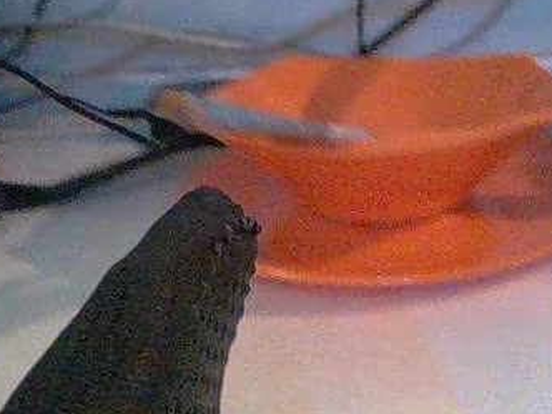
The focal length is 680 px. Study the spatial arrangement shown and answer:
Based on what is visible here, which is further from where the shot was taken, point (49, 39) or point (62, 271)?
point (49, 39)

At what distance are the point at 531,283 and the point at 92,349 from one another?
0.242m

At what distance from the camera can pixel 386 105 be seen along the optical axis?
411 millimetres

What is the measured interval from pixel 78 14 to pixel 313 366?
40.7 cm

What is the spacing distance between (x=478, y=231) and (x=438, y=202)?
0.078 ft

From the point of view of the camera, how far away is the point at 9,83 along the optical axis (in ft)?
1.816

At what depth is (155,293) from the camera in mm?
75

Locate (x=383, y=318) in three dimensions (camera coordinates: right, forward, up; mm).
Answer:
(42, 264, -44)

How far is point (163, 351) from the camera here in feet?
0.229

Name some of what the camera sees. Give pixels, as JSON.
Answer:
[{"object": "spoon", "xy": [260, 123]}]

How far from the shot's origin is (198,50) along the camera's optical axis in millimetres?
538

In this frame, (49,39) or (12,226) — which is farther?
(49,39)

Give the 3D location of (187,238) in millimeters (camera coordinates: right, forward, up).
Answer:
(-11, 88, -4)

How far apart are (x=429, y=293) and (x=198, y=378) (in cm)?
21.2

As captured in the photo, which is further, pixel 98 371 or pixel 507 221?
pixel 507 221

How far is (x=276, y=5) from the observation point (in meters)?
0.520

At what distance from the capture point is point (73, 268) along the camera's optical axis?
336 mm

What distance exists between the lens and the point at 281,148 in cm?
25.8
